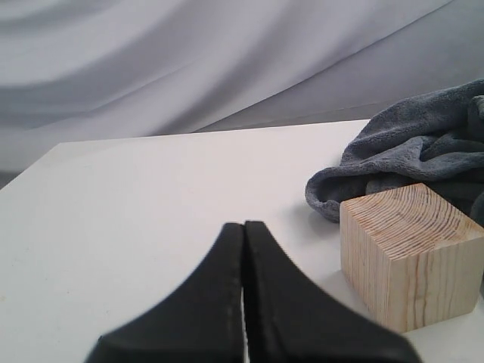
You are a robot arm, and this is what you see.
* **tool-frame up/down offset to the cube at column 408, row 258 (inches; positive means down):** 2.9
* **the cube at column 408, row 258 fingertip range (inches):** 6.7
